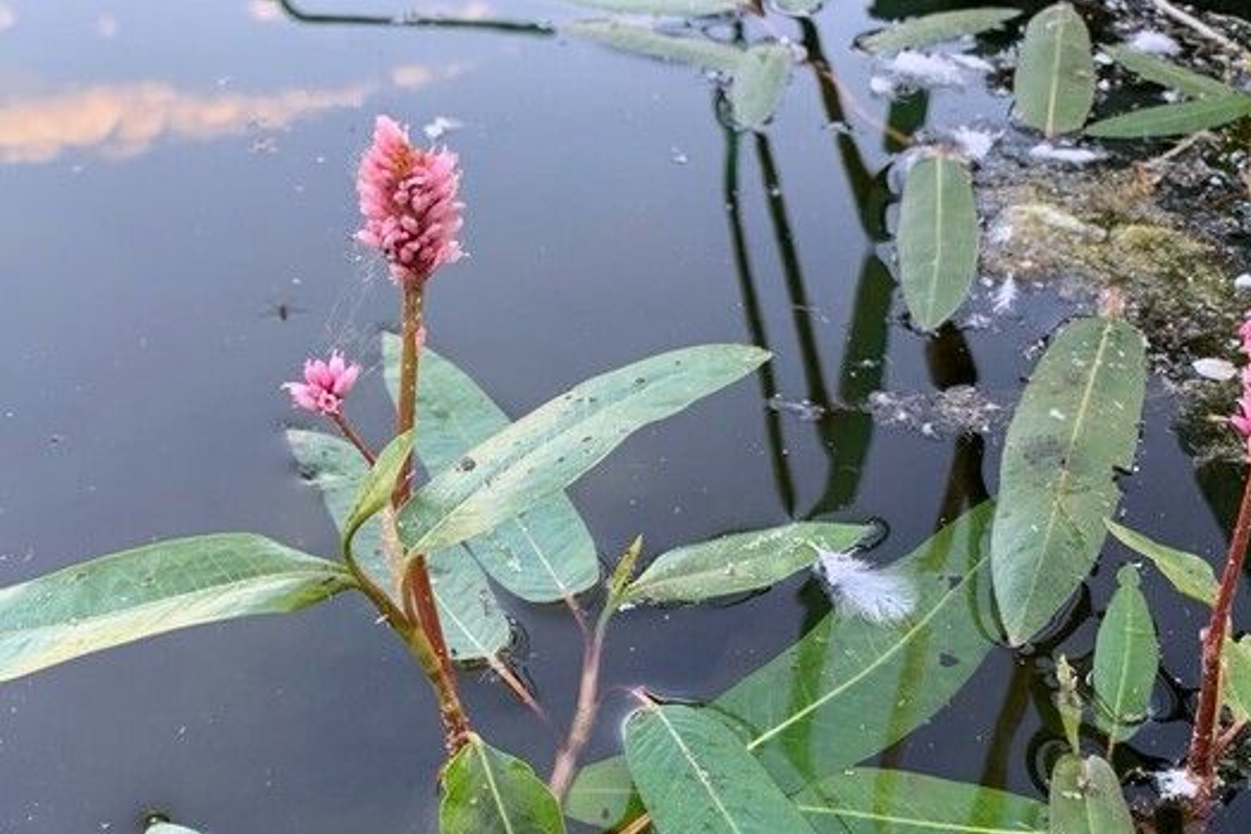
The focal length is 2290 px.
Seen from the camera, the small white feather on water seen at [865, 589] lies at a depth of 0.475 meters.
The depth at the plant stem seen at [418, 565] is 0.408 meters.
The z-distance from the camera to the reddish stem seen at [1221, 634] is 0.415 meters.
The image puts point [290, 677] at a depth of 0.469 meters.
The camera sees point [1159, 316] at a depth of 0.580 meters.
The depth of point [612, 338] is 0.560 meters.
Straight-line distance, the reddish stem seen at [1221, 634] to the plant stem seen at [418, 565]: 0.145 meters.
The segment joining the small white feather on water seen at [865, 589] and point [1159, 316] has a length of 0.152 meters.
